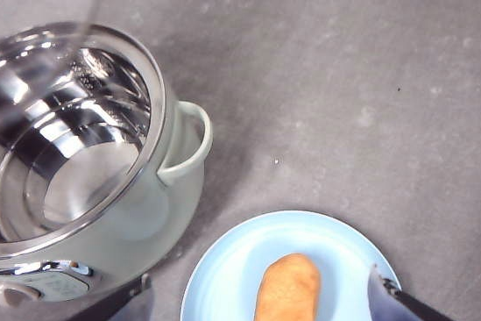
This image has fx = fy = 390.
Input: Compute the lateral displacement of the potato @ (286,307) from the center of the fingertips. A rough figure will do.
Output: Approximately 2 centimetres right.
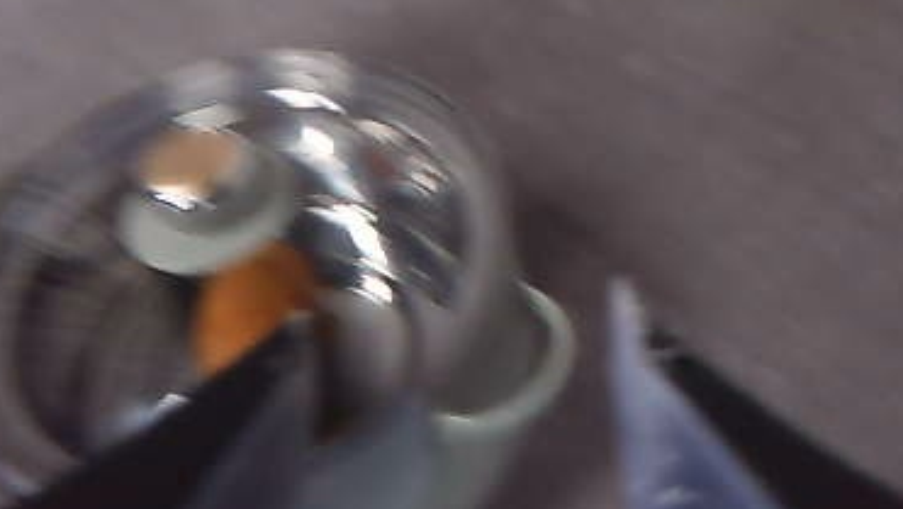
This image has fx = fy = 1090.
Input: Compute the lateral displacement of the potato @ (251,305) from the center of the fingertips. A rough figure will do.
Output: Approximately 10 centimetres left.
